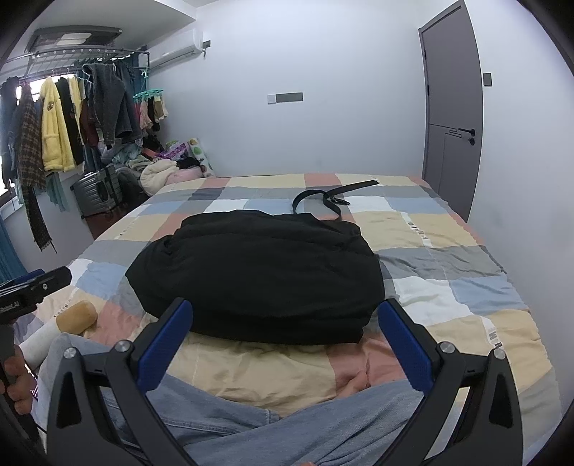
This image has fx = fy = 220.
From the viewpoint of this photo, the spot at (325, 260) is 0.41 metres away.
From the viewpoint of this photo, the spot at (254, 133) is 1.98 metres away.
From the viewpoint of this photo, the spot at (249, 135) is 2.00 metres away.
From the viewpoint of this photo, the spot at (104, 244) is 0.75 metres away.
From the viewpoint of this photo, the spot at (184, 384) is 0.27 metres away.
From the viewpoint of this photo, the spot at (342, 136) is 1.89 metres away.
